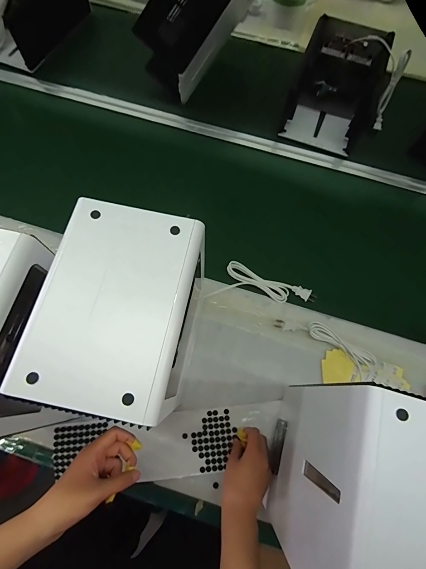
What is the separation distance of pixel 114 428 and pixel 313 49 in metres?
0.991

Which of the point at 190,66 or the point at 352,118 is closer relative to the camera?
the point at 190,66

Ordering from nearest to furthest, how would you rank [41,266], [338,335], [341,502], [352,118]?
[341,502] → [41,266] → [338,335] → [352,118]

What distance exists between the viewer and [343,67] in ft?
2.645

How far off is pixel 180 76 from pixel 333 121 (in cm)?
45.9

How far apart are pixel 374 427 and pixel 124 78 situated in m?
1.176

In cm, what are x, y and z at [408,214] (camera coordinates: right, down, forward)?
(48.5, -17.4, 73.1)

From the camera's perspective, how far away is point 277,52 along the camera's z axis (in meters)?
1.180

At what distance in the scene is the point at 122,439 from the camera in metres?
0.399

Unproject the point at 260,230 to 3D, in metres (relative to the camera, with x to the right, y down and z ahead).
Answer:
(0.111, -0.126, 0.692)

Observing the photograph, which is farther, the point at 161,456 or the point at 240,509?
the point at 161,456

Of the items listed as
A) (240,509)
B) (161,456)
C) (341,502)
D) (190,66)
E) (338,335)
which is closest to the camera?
(341,502)

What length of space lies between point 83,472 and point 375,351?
1.794 feet

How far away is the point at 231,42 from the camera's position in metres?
1.093

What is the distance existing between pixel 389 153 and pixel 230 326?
2.231ft

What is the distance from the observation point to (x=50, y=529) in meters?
0.318

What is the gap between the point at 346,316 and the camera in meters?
0.660

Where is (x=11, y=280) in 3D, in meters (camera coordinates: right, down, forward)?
(-0.196, -0.004, 0.287)

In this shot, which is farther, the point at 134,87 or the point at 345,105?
the point at 134,87

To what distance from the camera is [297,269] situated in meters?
0.684

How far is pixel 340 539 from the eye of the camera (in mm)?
247

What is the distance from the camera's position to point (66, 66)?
92.4 centimetres

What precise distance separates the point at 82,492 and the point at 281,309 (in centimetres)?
45.7
